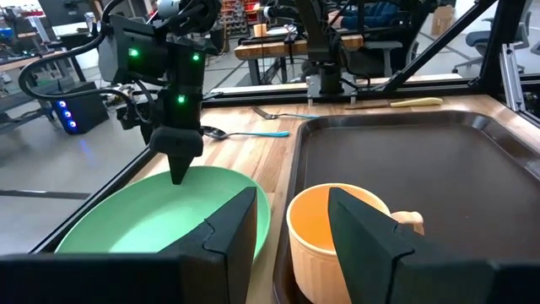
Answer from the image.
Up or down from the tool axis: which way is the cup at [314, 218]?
down
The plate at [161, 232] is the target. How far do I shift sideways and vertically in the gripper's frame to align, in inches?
left 6 inches / down 7 inches
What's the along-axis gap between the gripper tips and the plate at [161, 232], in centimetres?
21 centimetres
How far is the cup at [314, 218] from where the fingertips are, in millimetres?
168 millimetres
